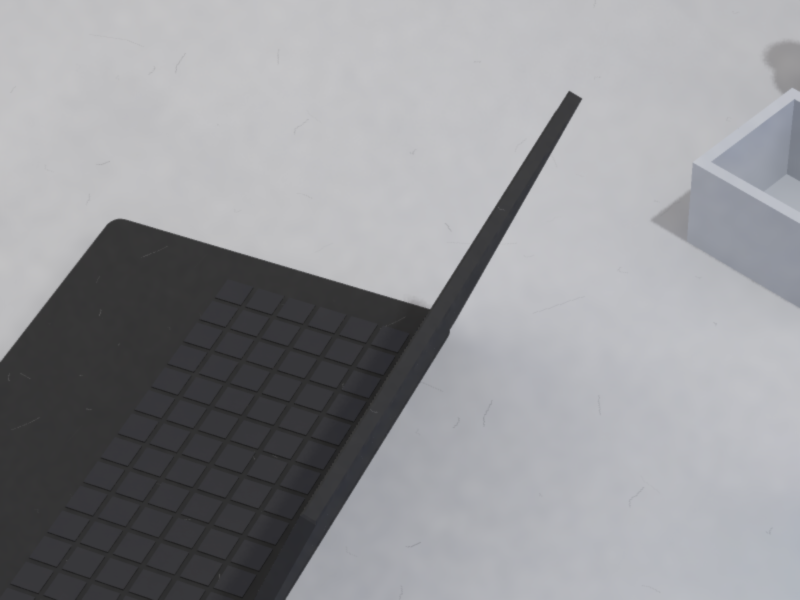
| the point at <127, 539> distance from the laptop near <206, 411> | 10cm |
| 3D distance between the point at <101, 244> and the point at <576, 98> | 33cm |
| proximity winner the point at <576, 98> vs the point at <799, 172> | The point at <576, 98> |
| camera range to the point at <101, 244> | 161cm |
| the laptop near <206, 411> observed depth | 152cm |
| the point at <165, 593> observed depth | 142cm |
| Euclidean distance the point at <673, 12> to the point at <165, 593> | 56cm |
